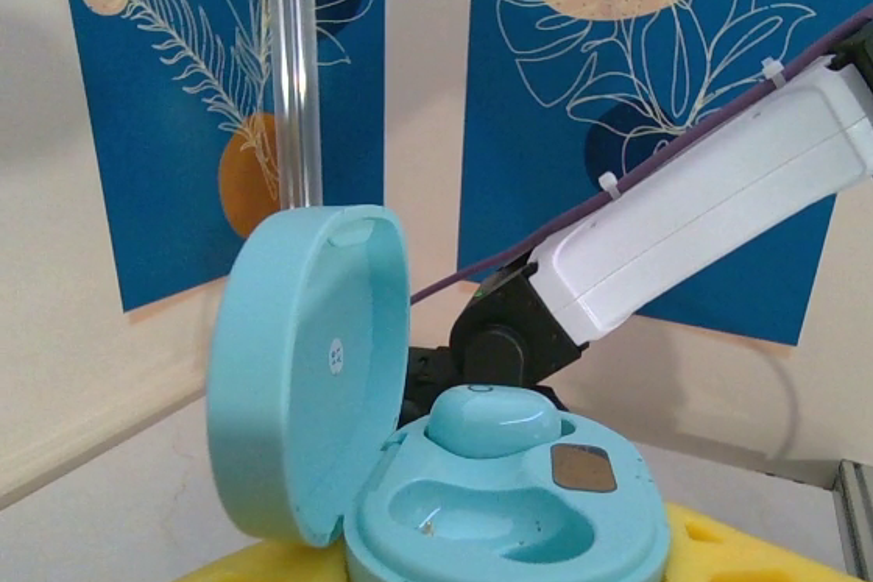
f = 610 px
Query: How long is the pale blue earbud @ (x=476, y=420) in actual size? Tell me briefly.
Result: Roughly 20 millimeters at its longest.
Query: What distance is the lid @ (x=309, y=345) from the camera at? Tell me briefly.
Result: 85 millimeters.
